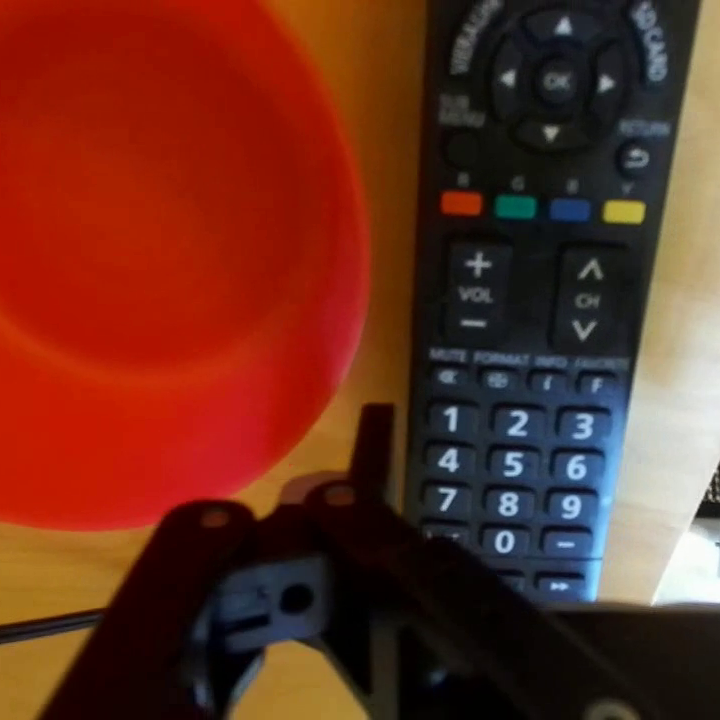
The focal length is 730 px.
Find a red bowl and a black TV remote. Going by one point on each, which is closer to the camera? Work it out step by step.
Red bowl: at (72, 236), depth ≈ 17.1 cm
Black TV remote: at (557, 76), depth ≈ 13.4 cm
Compare the depths: 13.4 < 17.1
Closer: black TV remote
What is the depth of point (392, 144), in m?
0.161
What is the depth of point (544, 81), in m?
0.134
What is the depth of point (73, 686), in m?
0.080
